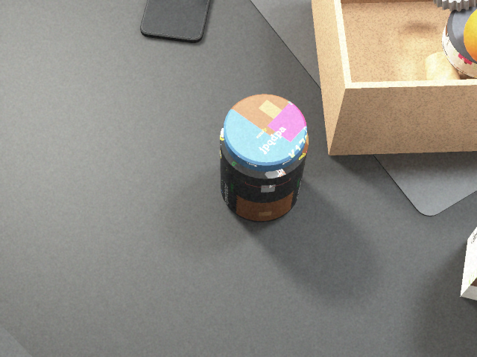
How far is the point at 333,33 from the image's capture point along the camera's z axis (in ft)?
2.321

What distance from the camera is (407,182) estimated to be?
74.8 cm

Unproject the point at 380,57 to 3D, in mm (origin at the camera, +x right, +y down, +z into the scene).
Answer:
(154, -131, 814)

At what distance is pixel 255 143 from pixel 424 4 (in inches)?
13.27

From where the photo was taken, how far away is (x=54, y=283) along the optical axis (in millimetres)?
695

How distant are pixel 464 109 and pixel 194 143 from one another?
26.6cm

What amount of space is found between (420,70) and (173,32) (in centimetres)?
27.1

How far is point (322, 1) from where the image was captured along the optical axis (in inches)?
30.34

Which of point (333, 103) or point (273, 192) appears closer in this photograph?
point (273, 192)

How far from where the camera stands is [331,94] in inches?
28.82

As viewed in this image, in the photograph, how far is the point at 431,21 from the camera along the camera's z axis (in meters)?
0.838

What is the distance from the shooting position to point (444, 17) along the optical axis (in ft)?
2.760

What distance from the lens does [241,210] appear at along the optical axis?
0.709m

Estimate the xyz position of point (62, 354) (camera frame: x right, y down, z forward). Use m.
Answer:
(-0.156, 0.156, 0.665)

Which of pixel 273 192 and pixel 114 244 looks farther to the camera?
pixel 114 244

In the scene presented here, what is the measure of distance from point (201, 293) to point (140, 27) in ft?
1.022

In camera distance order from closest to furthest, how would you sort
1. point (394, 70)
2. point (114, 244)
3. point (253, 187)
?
1. point (253, 187)
2. point (114, 244)
3. point (394, 70)

